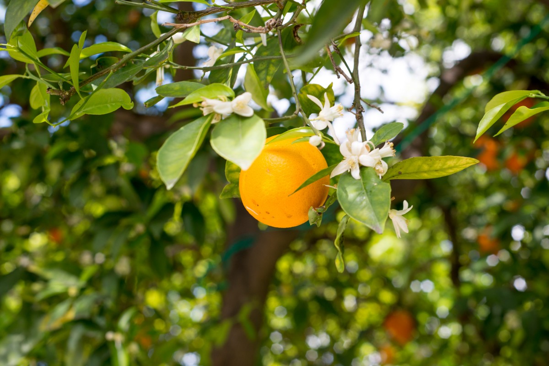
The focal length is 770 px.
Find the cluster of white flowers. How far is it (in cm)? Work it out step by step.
Pixel: (362, 156)
Edge pixels: (343, 156), (394, 154)
Size in the image = √((394 − 343)² + (156 − 154)²) = 51 px
Real size ≈ 3.8 cm
Depth = focal length × real size / size in the image = 770 × 3.8 / 51 = 57.4 cm
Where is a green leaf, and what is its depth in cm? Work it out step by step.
Pixel: (427, 167)
Edge pixels: (384, 173), (478, 160)
Size in the image = √((478 − 384)² + (173 − 160)²) = 95 px
Real size ≈ 7.1 cm
Depth = focal length × real size / size in the image = 770 × 7.1 / 95 = 57.5 cm
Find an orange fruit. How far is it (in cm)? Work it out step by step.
Pixel: (282, 183)
Edge pixels: (256, 219), (312, 145)
Size in the image = √((312 − 256)² + (219 − 145)²) = 93 px
Real size ≈ 7.4 cm
Depth = focal length × real size / size in the image = 770 × 7.4 / 93 = 61.3 cm
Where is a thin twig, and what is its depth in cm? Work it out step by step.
Pixel: (356, 75)
Edge pixels: (360, 6), (362, 140)
Size in the image = √((362 − 360)² + (140 − 6)²) = 134 px
Real size ≈ 11.1 cm
Depth = focal length × real size / size in the image = 770 × 11.1 / 134 = 63.8 cm
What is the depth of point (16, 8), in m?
0.600
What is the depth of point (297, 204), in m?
0.611
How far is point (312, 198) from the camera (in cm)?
61.6
